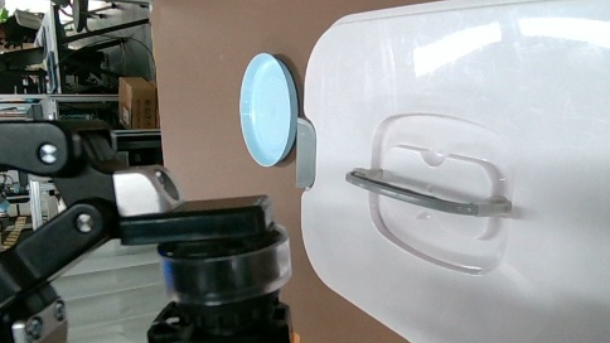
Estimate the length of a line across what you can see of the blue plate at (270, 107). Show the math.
Actual size ≈ 18.3 cm
Opposite edges: (269, 54), (269, 165)
Size in the image = 165 − 54 = 111 px
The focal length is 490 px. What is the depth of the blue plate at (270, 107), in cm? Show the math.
Depth = focal length × actual size ÷ size in the image = 490 × 18.3 ÷ 111 = 80.8 cm
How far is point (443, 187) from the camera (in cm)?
31.9
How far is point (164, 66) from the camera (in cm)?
131.0
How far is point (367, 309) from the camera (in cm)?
39.4
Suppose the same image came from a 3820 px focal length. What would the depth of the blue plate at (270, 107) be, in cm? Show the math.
Depth = focal length × actual size ÷ size in the image = 3820 × 18.3 ÷ 111 = 629.8 cm
